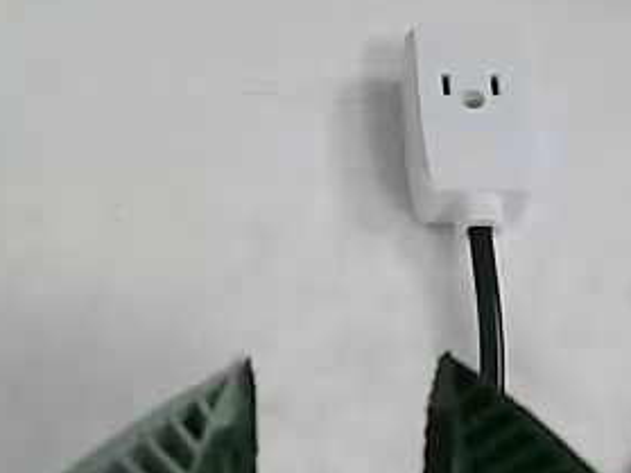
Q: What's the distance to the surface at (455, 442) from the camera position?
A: Roughly 11.6 centimetres from the viewpoint.
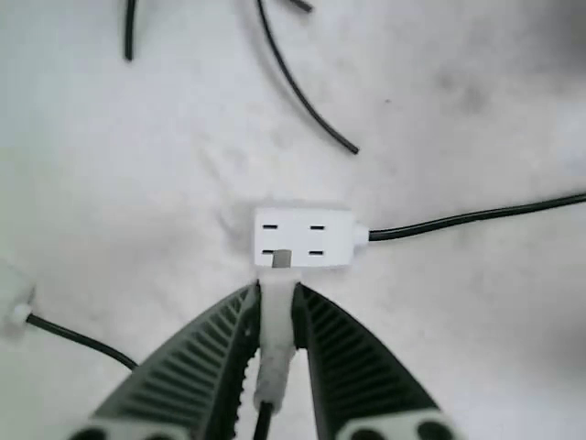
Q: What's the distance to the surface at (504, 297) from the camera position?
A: Roughly 21.0 centimetres from the viewpoint.
